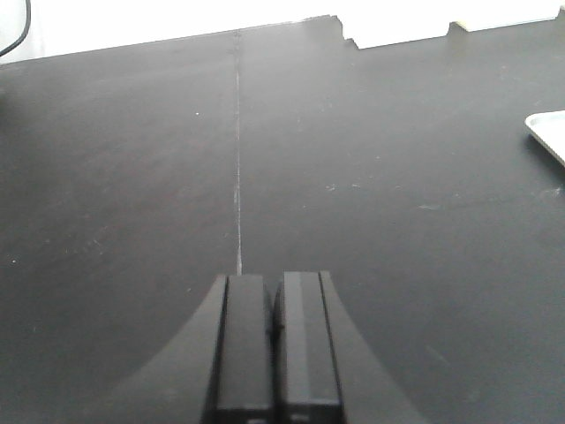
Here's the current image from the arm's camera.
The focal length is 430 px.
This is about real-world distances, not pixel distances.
<question>What is the Euclidean distance between point (199, 342) and point (23, 138)? Reply in plain English.</question>
<answer>Between point (199, 342) and point (23, 138), the distance is 54.2 cm.</answer>
<question>Say the depth of point (258, 44). Reply in plain English.</question>
<answer>From the look of it, point (258, 44) is 70.9 cm from the camera.</answer>
<question>Say the depth of point (284, 141). Reply in plain English.</question>
<answer>In this image, the depth of point (284, 141) is roughly 44.5 cm.</answer>
<question>Point (121, 248) is how far from point (258, 44)? Reply in plain English.</question>
<answer>Point (121, 248) lies at a distance from point (258, 44) of about 47.5 cm.</answer>
<question>Give me the range from the camera to point (121, 248). Reply in plain English.</question>
<answer>The camera sees point (121, 248) at a depth of 34.1 cm.</answer>
<question>what is distance of point (23, 138) to the camera
Reply in plain English.</question>
<answer>The camera depth at point (23, 138) is 53.1 cm.</answer>
<question>What depth would a depth sensor at the camera report for point (199, 342)? Reply in plain English.</question>
<answer>Point (199, 342) is at a depth of 8.4 cm.</answer>
<question>which one is more distant point (133, 349) or point (45, 22)
Reply in plain English.</question>
<answer>From the camera's viewpoint, the farther of point (133, 349) and point (45, 22) is point (45, 22).</answer>
